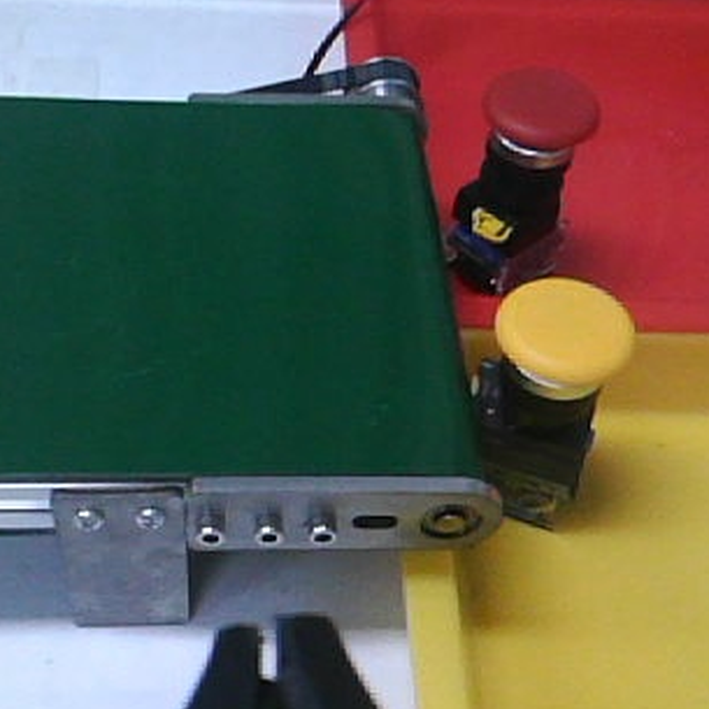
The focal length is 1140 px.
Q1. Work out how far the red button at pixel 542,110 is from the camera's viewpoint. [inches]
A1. around 14.6 in

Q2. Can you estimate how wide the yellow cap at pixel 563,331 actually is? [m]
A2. around 0.036 m

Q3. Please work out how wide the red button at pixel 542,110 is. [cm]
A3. around 3.7 cm

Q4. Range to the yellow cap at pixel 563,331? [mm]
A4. around 311 mm

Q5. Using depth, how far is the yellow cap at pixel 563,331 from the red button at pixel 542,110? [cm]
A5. around 9.5 cm

